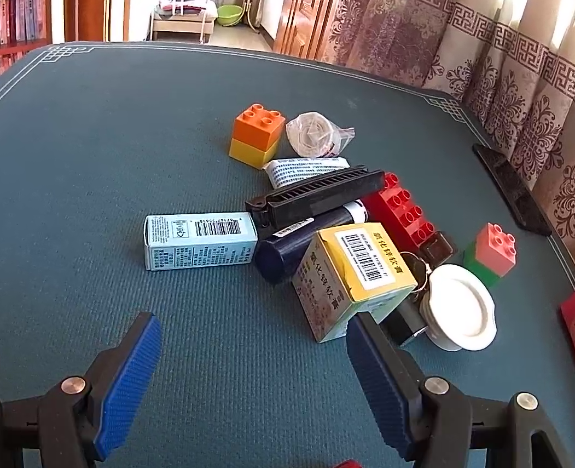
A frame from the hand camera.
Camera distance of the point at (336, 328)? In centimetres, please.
17 cm

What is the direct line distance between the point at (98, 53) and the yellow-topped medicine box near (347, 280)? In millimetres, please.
459 mm

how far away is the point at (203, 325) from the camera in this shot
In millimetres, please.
177 mm

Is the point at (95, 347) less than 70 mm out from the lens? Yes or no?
No

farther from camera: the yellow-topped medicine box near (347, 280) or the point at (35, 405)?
The yellow-topped medicine box near (347, 280)

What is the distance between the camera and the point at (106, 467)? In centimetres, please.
11 cm

